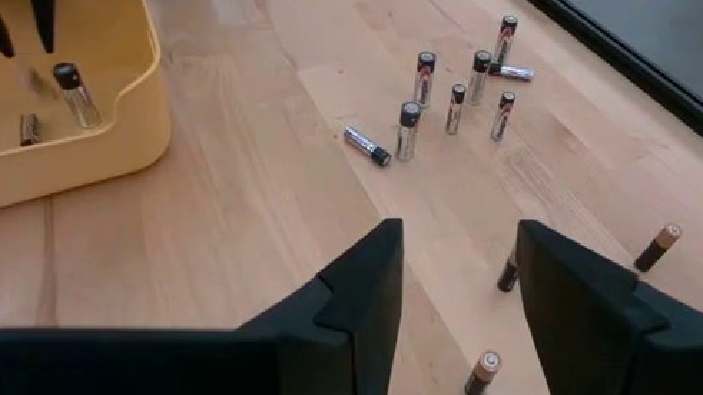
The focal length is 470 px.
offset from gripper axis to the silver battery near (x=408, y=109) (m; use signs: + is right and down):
-0.019, 0.030
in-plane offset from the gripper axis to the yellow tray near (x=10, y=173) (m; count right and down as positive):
-0.243, 0.048
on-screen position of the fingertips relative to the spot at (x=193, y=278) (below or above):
above
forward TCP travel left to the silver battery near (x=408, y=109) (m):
0.216
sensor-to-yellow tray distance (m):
0.262
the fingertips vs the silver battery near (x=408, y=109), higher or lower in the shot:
lower
